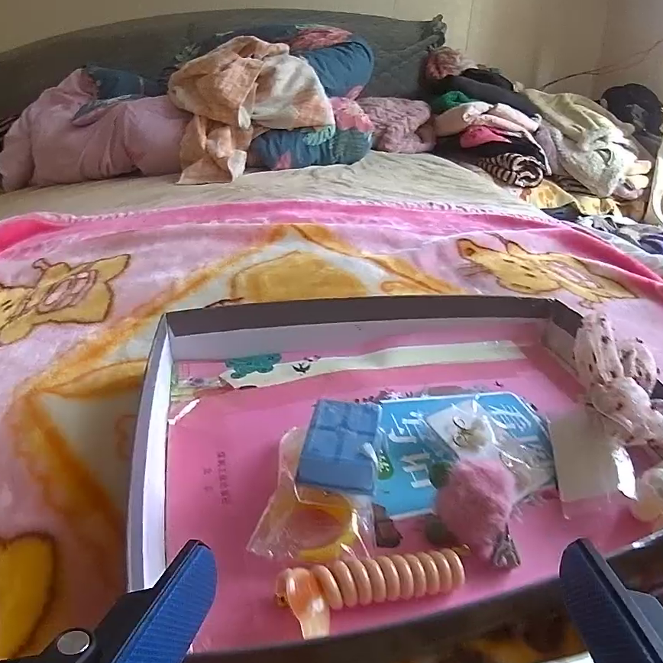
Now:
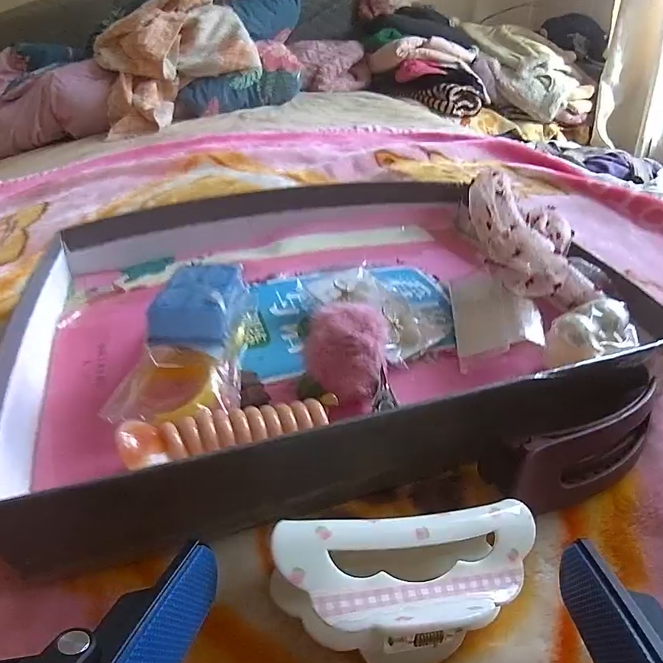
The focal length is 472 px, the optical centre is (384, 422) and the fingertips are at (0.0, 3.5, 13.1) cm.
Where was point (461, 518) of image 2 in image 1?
out of view
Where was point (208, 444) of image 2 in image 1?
[362, 595]
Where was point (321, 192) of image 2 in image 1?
[425, 303]
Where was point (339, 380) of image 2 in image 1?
[471, 533]
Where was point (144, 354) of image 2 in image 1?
[286, 486]
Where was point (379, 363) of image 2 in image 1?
[506, 519]
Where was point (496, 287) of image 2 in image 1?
[591, 427]
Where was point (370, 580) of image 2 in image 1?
out of view
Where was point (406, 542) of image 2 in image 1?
out of view
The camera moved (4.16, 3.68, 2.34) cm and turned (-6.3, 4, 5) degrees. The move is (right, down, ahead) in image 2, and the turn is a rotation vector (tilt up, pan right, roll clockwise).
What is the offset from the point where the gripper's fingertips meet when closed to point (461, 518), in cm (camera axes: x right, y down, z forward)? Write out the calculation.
In image 1: out of view, so can't triangulate
Depth by eye ≈ 12.8 cm
Right of the camera = (x − centre x) × depth / focal length = (461 − 384) × 12.8 / 472 = 2.1 cm
Down from the camera = (y − centre y) × depth / focal length = (518 − 422) × 12.8 / 472 = 2.6 cm
From the fingertips = (right, down, depth) − fingertips = (2.1, 2.6, 12.8) − (0.0, 3.5, 13.1) = (2.1, -0.9, -0.3) cm
Between the fingers? maybe
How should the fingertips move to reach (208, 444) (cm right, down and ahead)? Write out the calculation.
In image 1: (362, 595)
Lens distortion: small
Without the rotation = (362, 595) rotated by (6.3, -4, -5) degrees = (343, 541)
Shift in x = 343 − 208 = 135 px
Pixels from centre = 343 − 384 = -41 px
Depth = (focal length × move right − pixels from centre × move ahead) / shift = (472 × 4.16 − (-41) × 2.34) / 135 = (1963.52 − (-95.94)) / 135 = 2059.46 / 135 = 15.3 cm
Right of the camera ≈ -6.0 cm
Down from the camera ≈ 0.8 cm
From the fingertips = (right, down, depth) − fingertips = (-6.0, 0.8, 15.3) − (0.0, 3.5, 13.1) = (-6.0, -2.7, 2.2) cm
Between the fingers? no
